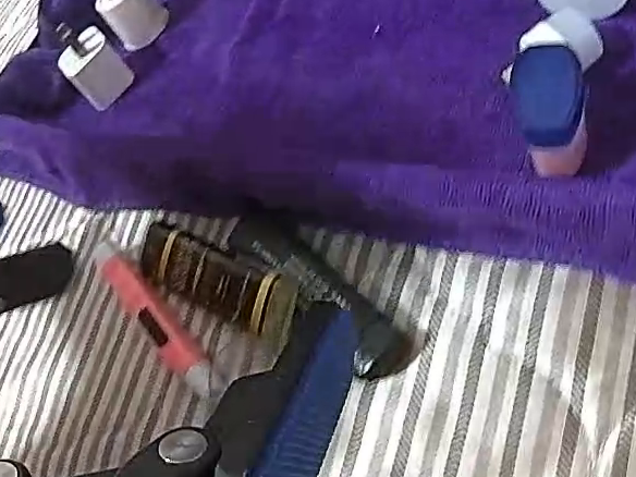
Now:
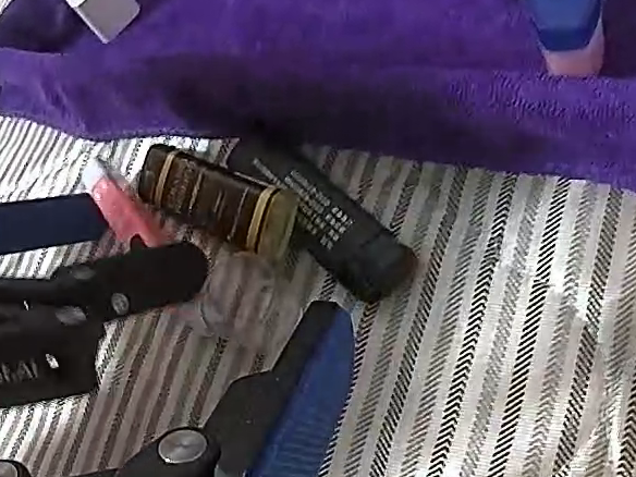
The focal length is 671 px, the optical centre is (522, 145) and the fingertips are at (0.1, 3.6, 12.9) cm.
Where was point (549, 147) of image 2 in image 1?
[534, 239]
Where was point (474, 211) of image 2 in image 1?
[464, 297]
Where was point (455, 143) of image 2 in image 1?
[446, 233]
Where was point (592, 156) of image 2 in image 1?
[575, 248]
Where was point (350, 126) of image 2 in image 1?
[343, 212]
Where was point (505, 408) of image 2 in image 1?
out of view
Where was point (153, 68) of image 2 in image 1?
[148, 139]
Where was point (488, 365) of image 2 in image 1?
[480, 444]
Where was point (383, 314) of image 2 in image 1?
[381, 394]
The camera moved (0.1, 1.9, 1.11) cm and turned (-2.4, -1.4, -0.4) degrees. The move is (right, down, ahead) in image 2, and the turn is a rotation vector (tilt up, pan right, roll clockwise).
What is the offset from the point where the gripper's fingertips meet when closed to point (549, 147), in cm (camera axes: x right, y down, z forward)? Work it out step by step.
In image 1: (534, 239)
Lens distortion: small
Without the rotation = (534, 239) rotated by (2.4, 1.4, 0.4) degrees = (550, 211)
Shift in y = 211 − 147 = 64 px
Pixels from centre = 211 − 145 = 66 px
Depth = (focal length × move down − pixels from centre × move ahead) / shift = (671 × 1.9 − 66 × 1.11) / 64 = (1274.9 − 73.26) / 64 = 1201.64 / 64 = 18.8 cm
Right of the camera = (x − centre x) × depth / focal length = (549 − 522) × 18.8 / 671 = 0.8 cm
Down from the camera = (y − centre y) × depth / focal length = (147 − 145) × 18.8 / 671 = 0.1 cm
From the fingertips = (right, down, depth) − fingertips = (0.8, 0.1, 18.8) − (0.1, 3.6, 12.9) = (0.7, -3.5, 5.9) cm
Between the fingers? no
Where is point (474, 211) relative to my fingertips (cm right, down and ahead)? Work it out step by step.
In image 1: (464, 297)
Lens distortion: small
Without the rotation = (464, 297) rotated by (2.4, 1.4, 0.4) degrees = (480, 267)
Shift in y = 267 − 211 = 56 px
Pixels from centre = 267 − 145 = 122 px
Depth = (focal length × move down − pixels from centre × move ahead) / shift = (671 × 1.9 − 122 × 1.11) / 56 = (1274.9 − 135.42) / 56 = 1139.48 / 56 = 20.3 cm
Right of the camera = (x − centre x) × depth / focal length = (474 − 522) × 20.3 / 671 = -1.5 cm
Down from the camera = (y − centre y) × depth / focal length = (211 − 145) × 20.3 / 671 = 2.0 cm
From the fingertips = (right, down, depth) − fingertips = (-1.5, 2.0, 20.3) − (0.1, 3.6, 12.9) = (-1.6, -1.6, 7.4) cm
Between the fingers? no
